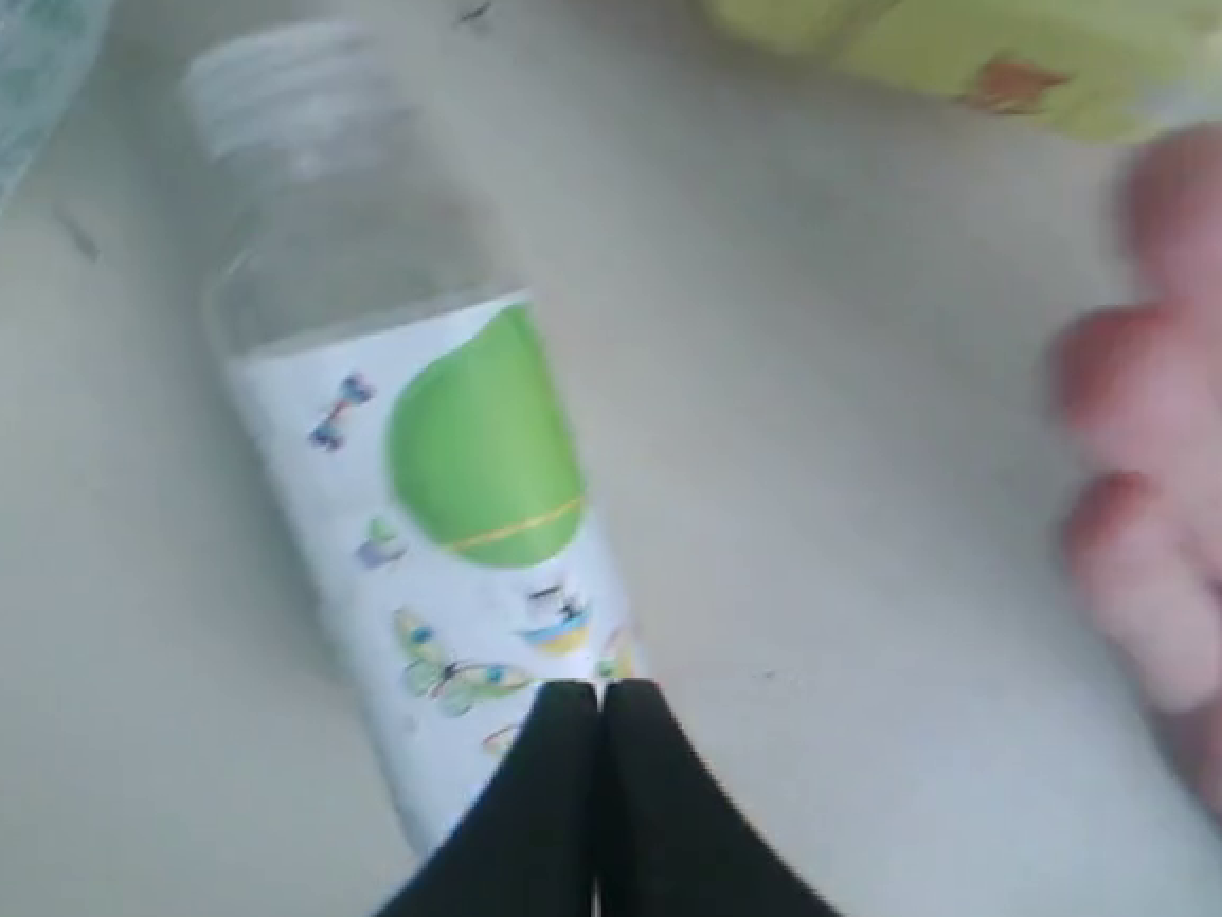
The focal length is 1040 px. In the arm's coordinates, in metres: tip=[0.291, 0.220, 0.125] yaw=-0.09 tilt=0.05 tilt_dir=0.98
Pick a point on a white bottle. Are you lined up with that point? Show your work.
White bottle: at (369, 316)
Spot straight below the gripper: (586, 504)
Offset right in the picture ≈ -0.040 m
Offset up in the picture ≈ 0.036 m
Picture right, in the arm's axes = (cos(yaw), sin(yaw)) = (cos(-0.09), sin(-0.09)) = (0.996, -0.090)
Picture up, in the arm's axes = (-sin(yaw), cos(yaw)) = (0.090, 0.996)
Move = offset right · picture right + offset up · picture up = -0.040 · (0.996, -0.090) + 0.036 · (0.090, 0.996) = (-0.037, 0.039) m
New position = tip + move = (0.291, 0.220) + (-0.037, 0.039) = (0.254, 0.259) m
Length of the move = √((-0.037)² + 0.039²) = 0.054 m
Lined up (within 0.02 m)? 0.054 ≥ 0.02, so no
